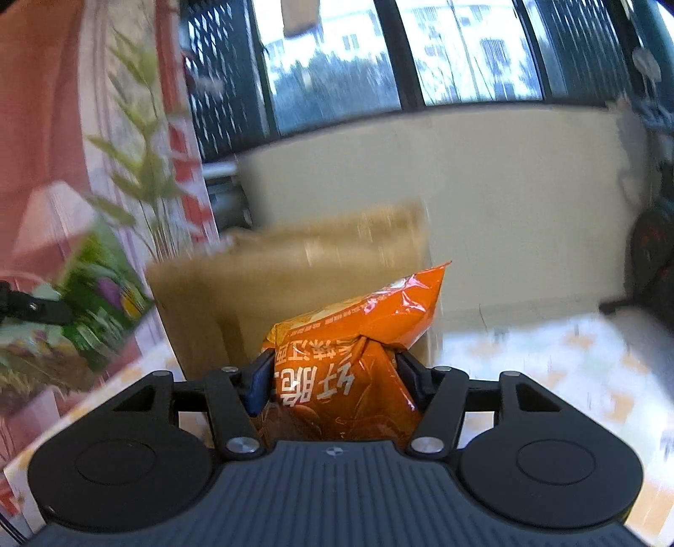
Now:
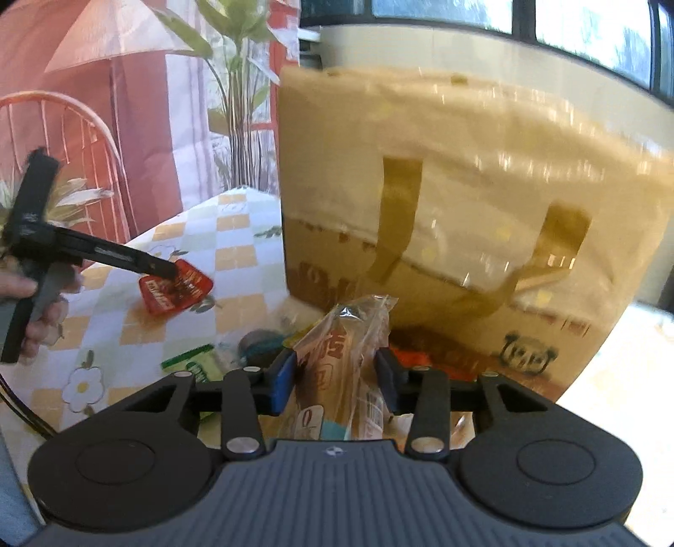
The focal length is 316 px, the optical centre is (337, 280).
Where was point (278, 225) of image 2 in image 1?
hidden
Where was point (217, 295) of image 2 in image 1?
hidden
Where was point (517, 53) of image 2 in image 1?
[409, 125]
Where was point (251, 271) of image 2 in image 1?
hidden
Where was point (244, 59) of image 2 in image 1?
[163, 220]
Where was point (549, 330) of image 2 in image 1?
hidden
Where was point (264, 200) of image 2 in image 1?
hidden
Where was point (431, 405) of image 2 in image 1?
on the gripper
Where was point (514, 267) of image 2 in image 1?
hidden
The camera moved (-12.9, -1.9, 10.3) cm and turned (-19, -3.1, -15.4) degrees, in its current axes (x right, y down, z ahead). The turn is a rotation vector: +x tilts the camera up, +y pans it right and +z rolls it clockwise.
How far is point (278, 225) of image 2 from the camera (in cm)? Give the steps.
Same point in image 1: hidden, so can't triangulate
Depth by eye ≈ 47.2 cm
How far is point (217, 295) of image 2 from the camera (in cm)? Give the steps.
Same point in image 1: hidden, so can't triangulate
Depth by eye ≈ 33.6 cm
